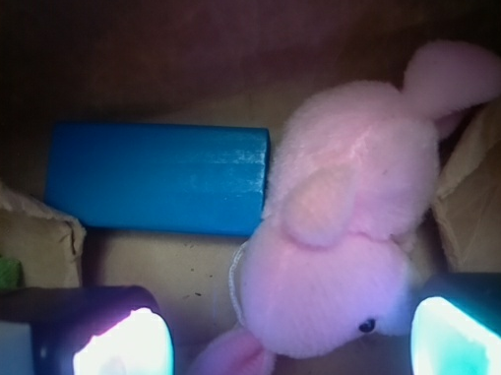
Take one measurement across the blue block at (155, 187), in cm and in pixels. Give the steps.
Real size ≈ 2.7 cm
Endpoints: (153, 231), (160, 124)
Size in the image = √((160 - 153)² + (231 - 124)²) = 107 px
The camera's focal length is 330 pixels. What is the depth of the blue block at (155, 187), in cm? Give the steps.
Depth = focal length × real size / size in the image = 330 × 2.7 / 107 = 8.3 cm
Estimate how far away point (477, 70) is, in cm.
6.2
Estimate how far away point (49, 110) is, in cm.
9.2
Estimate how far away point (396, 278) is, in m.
0.06
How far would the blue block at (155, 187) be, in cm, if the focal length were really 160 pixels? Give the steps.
Depth = focal length × real size / size in the image = 160 × 2.7 / 107 = 4.0 cm
